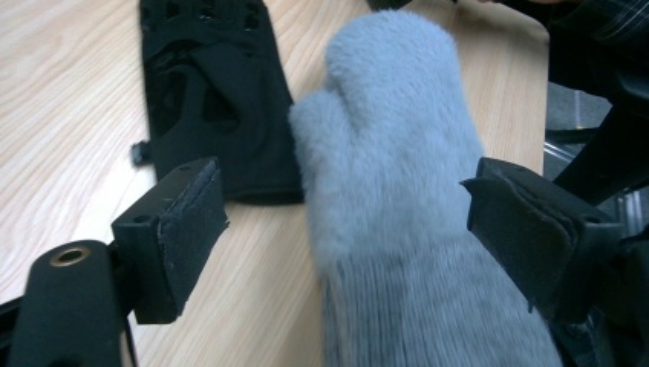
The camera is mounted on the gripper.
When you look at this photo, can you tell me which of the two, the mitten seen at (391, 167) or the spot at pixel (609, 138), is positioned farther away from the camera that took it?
The spot at pixel (609, 138).

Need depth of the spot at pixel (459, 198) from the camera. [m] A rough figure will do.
0.18 metres.

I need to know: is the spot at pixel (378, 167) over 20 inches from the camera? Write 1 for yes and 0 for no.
0

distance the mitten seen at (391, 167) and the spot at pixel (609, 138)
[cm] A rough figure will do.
35 centimetres.

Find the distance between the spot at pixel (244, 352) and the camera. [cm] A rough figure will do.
16 centimetres.

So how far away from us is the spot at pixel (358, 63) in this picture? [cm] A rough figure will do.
21 centimetres.

